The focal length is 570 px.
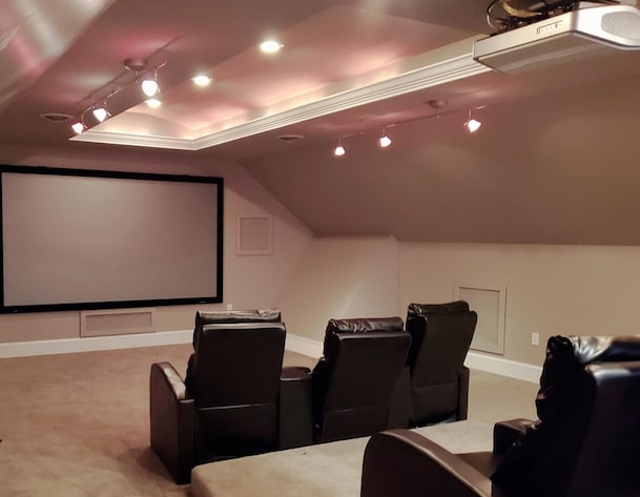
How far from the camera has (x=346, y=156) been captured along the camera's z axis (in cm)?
632

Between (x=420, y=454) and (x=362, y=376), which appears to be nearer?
(x=420, y=454)

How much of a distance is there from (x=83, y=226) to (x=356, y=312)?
141 inches

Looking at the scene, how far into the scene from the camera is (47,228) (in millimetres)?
6821

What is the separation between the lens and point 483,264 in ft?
20.6

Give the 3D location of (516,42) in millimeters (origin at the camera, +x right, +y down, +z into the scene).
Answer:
(825, -865, 2386)

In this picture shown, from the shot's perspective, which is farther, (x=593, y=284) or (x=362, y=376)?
(x=593, y=284)

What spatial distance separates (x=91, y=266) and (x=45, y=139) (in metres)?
1.64

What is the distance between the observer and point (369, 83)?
456 cm

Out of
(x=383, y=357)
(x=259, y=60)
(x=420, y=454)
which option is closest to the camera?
(x=420, y=454)

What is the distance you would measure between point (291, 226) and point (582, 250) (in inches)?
168

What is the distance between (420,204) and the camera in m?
6.35

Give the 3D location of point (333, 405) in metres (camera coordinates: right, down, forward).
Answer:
(0.08, 0.95, 3.47)

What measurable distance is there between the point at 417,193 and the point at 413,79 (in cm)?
236

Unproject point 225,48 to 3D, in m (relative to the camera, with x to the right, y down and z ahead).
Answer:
(-0.54, -1.15, 3.27)

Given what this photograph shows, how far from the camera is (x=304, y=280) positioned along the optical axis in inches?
321

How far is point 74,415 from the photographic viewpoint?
181 inches

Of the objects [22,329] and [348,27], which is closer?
[348,27]

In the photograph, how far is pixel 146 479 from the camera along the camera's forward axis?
340 centimetres

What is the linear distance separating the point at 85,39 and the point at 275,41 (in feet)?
4.29

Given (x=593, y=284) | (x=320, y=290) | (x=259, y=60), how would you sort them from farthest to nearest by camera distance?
1. (x=320, y=290)
2. (x=593, y=284)
3. (x=259, y=60)

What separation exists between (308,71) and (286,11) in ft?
6.65

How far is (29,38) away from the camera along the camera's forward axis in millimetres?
2370
